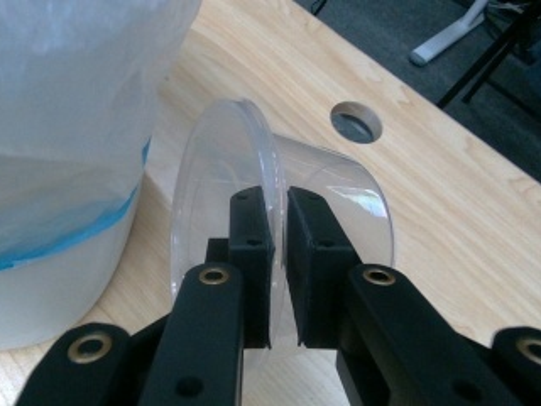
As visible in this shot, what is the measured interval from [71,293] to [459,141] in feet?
1.147

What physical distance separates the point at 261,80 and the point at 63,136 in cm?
29.8

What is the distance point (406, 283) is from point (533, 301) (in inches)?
11.32

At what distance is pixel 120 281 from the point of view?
0.758 feet

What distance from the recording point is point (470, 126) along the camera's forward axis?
52.01 inches

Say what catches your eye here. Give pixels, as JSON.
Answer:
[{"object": "clear plastic cup", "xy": [337, 181]}, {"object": "liner bag", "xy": [7, 170]}]

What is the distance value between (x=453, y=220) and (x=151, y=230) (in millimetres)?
242

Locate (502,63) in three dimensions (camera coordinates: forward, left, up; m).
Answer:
(1.535, -0.915, 0.554)

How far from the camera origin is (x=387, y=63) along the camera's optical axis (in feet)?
4.592

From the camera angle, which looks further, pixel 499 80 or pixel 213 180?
pixel 499 80

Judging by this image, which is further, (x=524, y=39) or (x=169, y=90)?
(x=524, y=39)

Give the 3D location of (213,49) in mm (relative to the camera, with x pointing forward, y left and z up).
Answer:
(352, 56, 149)

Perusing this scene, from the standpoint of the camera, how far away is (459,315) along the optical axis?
0.275m

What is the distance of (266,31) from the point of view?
1.255 feet

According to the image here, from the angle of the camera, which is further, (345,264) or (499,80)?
(499,80)

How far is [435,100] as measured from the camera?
1.351 meters

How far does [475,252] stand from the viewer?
0.305 metres

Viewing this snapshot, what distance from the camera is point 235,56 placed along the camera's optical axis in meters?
0.354
